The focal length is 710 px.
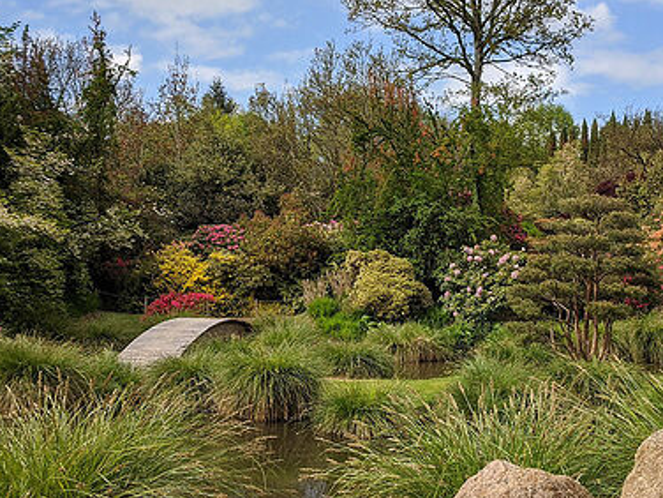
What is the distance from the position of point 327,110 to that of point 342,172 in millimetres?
4445

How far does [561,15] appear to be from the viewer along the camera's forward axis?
64.1 ft

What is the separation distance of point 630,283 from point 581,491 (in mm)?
8066

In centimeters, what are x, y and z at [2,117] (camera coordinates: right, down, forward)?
(-716, -290, 1666)

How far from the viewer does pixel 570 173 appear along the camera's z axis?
69.3 ft

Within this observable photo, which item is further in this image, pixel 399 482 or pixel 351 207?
pixel 351 207

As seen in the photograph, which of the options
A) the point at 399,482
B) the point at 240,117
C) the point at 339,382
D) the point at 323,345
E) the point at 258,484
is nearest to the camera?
the point at 399,482

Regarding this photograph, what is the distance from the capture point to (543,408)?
4521 millimetres

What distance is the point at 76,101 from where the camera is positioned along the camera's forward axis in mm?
20404

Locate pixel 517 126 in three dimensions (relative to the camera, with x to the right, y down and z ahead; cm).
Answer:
(573, -378, 2130)

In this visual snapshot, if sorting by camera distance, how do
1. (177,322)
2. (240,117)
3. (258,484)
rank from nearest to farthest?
(258,484)
(177,322)
(240,117)

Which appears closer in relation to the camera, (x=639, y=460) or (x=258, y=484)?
(x=639, y=460)

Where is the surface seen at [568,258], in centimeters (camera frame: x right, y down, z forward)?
(327, 13, 948)

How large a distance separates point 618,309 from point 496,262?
544 cm

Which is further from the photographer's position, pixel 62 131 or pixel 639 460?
pixel 62 131

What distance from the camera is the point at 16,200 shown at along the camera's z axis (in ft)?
51.6

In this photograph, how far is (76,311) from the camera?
1661 cm

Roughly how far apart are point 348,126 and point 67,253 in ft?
28.7

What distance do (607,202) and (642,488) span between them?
7414 mm

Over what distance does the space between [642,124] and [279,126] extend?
15892 mm

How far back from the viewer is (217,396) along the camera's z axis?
813cm

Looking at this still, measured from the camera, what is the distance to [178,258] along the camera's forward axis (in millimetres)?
18060

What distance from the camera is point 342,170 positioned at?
19307 millimetres
